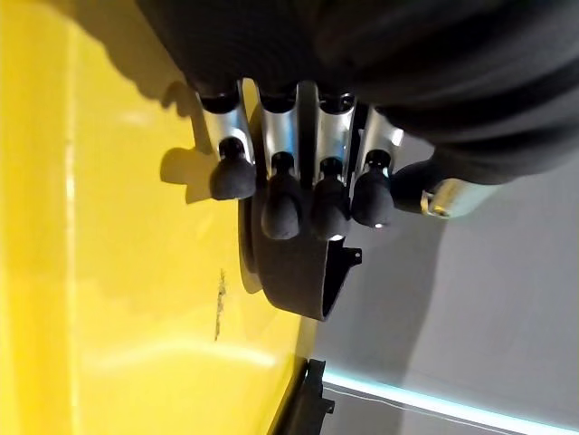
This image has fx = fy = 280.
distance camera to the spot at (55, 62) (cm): 6.0
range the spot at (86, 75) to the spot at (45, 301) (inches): 2.2
